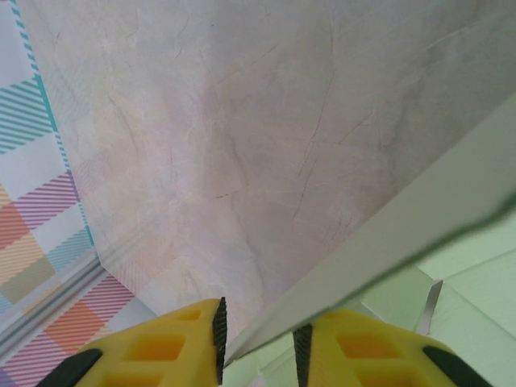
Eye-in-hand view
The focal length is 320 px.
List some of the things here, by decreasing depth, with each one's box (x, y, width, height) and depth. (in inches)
colorful checkered cloth: [0, 273, 155, 114], 28.9 in
colorful checkered cloth: [0, 0, 96, 327], 21.8 in

